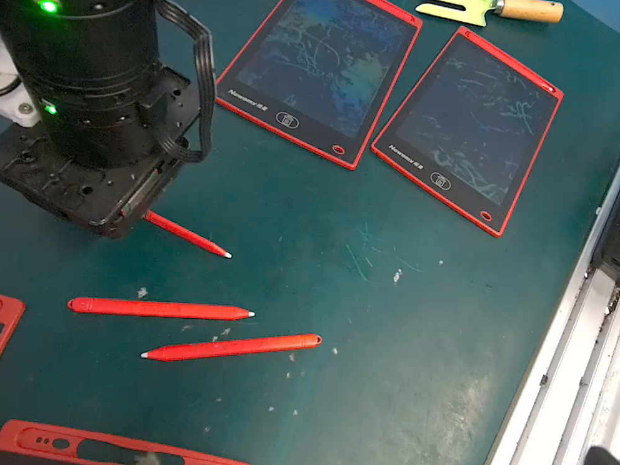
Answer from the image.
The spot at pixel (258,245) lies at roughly 32.9 cm from the camera.
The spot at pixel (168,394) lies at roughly 28.2 cm from the camera.
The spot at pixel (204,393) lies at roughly 28.5 cm from the camera.
